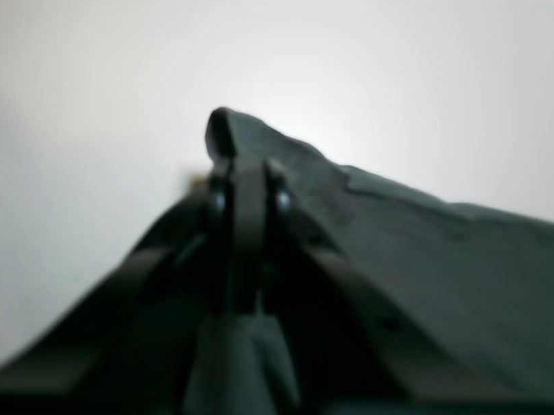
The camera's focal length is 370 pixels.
distance camera the spot at pixel (x=76, y=53)
(in centimeters) A rough figure will do. Answer: 19
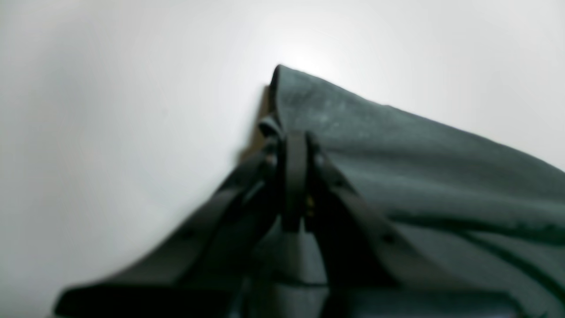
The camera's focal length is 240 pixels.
distance camera the spot at pixel (x=450, y=17)
(in centimeters) A rough figure will do. Answer: 18
